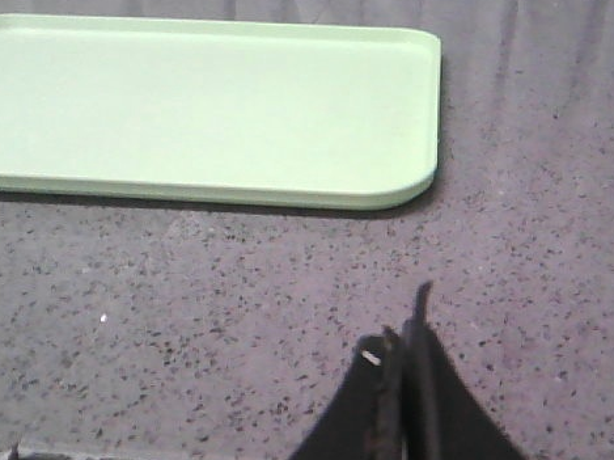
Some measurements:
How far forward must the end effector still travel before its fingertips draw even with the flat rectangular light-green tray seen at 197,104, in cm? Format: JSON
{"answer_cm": 29.2}

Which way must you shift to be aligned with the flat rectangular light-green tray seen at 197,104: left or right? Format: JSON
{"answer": "left"}

